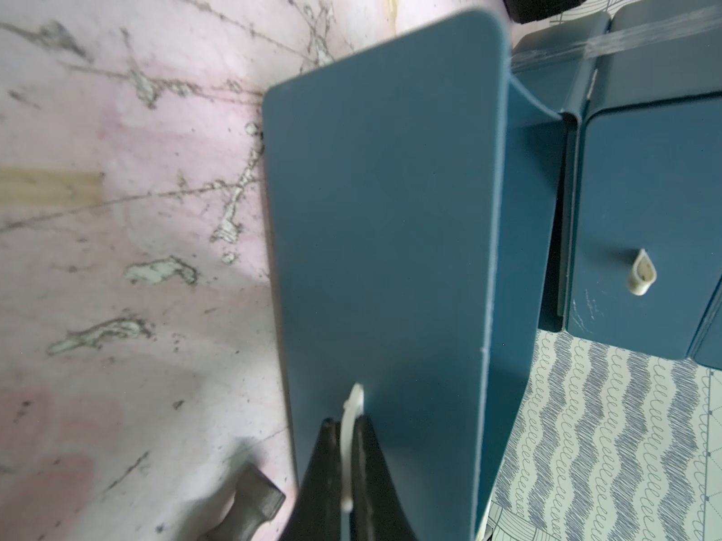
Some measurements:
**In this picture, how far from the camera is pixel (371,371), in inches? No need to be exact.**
Estimated at 3 inches.

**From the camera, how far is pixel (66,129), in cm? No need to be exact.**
About 6 centimeters from the camera.

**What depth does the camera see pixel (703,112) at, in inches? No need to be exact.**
Close to 5 inches.

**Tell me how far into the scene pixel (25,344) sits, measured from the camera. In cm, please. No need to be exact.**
It's 6 centimeters away.

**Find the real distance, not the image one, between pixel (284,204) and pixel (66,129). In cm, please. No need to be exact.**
Roughly 5 centimeters in a straight line.

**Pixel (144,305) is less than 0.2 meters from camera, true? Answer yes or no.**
yes

